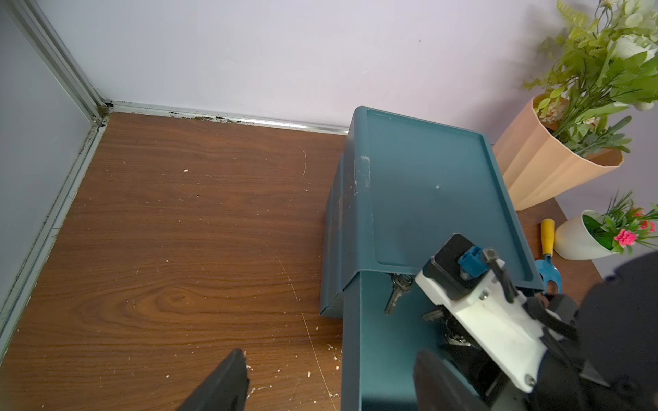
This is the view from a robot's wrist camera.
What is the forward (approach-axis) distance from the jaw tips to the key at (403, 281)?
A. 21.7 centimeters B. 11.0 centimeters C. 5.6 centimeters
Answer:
B
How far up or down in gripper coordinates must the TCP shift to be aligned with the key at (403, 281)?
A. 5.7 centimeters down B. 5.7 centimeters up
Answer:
A
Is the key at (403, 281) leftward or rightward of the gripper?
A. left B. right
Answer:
B
